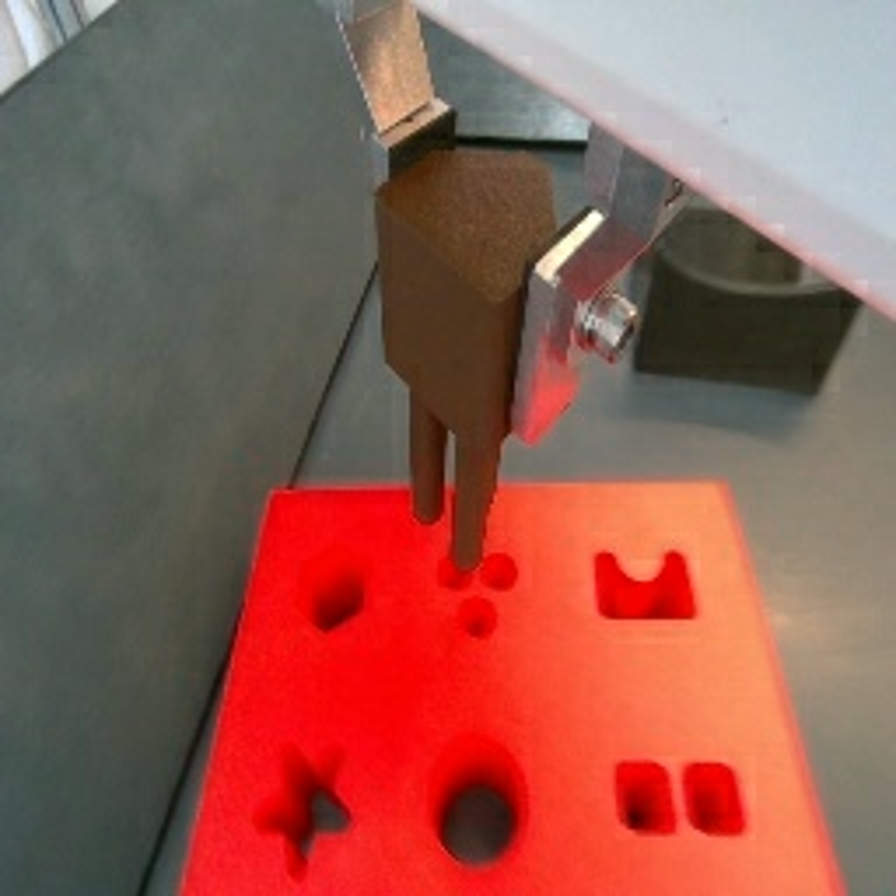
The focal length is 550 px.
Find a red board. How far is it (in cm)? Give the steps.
Pixel: (607, 670)
Endpoints: (229, 689), (782, 689)
Span in the image = 782 - 229 = 553 px
True span ≈ 22.9 cm
Depth = focal length · true span / span in the image = 550 · 22.9 / 553 = 22.8 cm
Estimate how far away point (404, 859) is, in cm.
19.8
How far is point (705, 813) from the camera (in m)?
0.216
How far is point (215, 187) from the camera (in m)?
0.358
